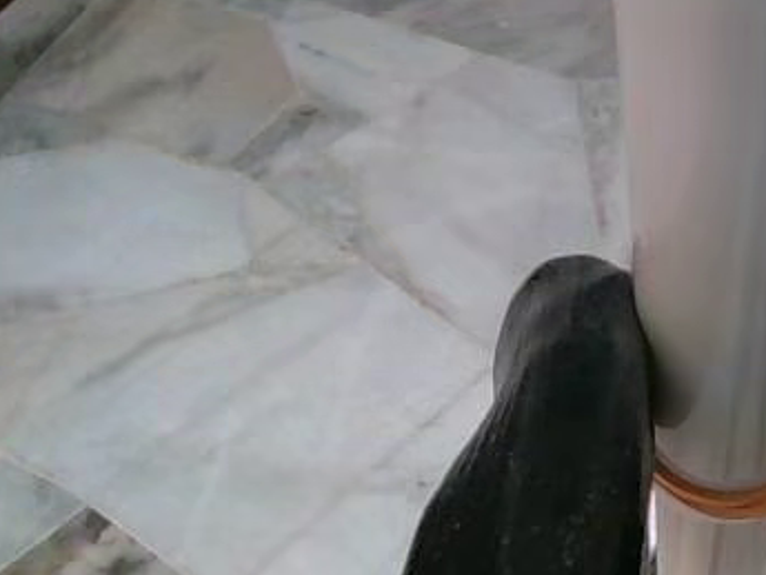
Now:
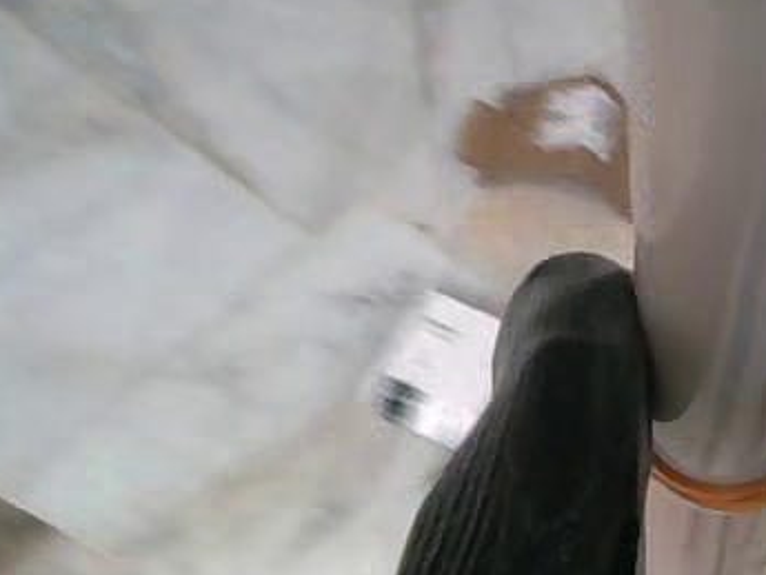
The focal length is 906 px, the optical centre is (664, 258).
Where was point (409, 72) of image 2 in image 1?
[584, 202]
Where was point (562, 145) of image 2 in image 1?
hidden
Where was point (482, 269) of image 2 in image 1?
hidden
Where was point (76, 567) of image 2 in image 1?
out of view
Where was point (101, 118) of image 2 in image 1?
[318, 261]
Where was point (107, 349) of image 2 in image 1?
[316, 467]
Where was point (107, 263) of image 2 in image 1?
[319, 388]
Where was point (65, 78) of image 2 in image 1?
[292, 229]
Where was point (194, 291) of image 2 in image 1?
[391, 412]
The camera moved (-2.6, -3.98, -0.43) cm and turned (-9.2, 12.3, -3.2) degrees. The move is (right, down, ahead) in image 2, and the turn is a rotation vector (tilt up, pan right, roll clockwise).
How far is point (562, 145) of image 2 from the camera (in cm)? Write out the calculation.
Same point in image 1: hidden, so can't triangulate
Depth by eye: about 98.8 cm
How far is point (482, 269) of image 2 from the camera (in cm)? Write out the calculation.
Same point in image 1: hidden, so can't triangulate
Depth by eye: about 94.5 cm
